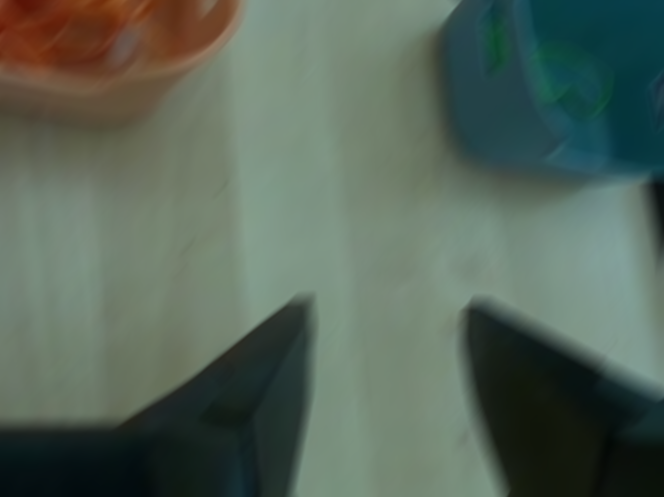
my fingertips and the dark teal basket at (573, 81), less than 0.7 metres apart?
yes
